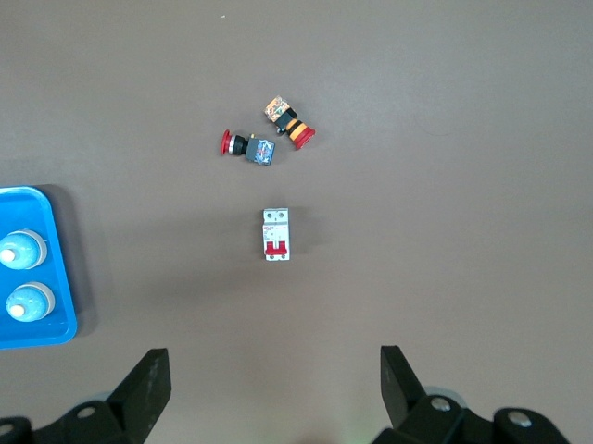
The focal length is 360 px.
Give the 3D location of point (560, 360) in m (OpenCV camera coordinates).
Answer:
(0.461, 0.242, 0.626)

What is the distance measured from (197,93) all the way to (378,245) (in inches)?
14.49

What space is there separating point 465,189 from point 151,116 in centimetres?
50.2

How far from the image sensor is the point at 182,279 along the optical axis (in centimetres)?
59.6

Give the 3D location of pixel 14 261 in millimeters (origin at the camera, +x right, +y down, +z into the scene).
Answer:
(-436, 58, 544)

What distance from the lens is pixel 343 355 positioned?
2.048ft

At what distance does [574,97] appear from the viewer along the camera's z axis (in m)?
0.540

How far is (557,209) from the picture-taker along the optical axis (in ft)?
1.881

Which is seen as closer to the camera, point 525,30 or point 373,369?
point 525,30

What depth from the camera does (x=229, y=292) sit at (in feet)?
1.970

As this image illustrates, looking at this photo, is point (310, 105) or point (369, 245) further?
point (369, 245)

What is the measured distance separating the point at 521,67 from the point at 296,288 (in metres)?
0.485

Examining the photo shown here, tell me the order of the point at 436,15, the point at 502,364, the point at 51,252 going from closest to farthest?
the point at 436,15 → the point at 51,252 → the point at 502,364

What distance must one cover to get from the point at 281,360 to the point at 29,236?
0.455 meters

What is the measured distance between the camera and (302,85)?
0.537 meters

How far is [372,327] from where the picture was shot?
0.614m

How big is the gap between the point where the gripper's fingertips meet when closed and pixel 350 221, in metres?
0.429

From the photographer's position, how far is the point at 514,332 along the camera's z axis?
2.019 feet

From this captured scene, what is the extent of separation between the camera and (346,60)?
0.530 metres

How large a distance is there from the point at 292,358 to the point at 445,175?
0.400m

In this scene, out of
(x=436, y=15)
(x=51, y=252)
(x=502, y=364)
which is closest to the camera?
(x=436, y=15)

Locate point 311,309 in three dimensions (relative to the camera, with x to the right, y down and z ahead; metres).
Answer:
(0.022, 0.146, 0.607)

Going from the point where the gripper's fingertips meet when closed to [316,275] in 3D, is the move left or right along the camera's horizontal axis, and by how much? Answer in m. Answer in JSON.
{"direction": "right", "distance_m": 0.040}

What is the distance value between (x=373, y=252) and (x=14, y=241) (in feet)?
1.841

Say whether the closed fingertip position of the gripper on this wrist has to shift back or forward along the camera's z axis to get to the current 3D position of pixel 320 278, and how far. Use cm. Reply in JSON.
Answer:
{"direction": "forward", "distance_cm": 43.2}

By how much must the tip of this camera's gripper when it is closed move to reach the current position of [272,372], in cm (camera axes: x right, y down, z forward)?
(-3.4, 20.3, 46.6)

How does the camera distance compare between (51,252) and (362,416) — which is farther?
(362,416)
